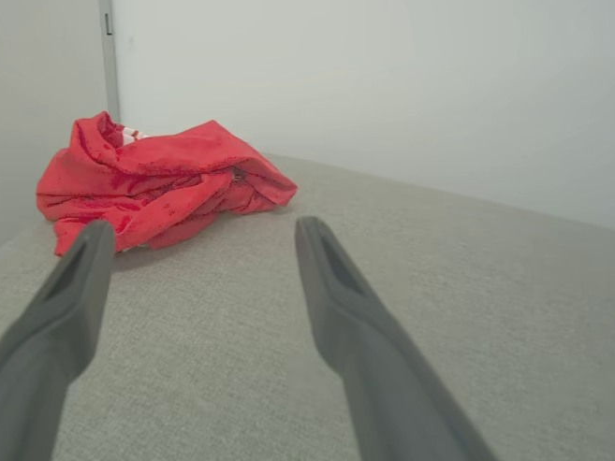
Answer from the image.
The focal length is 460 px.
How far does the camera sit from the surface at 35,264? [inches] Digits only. 13.0
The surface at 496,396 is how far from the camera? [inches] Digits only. 10.9
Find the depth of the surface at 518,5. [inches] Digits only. 23.1
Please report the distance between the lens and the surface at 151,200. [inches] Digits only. 14.0
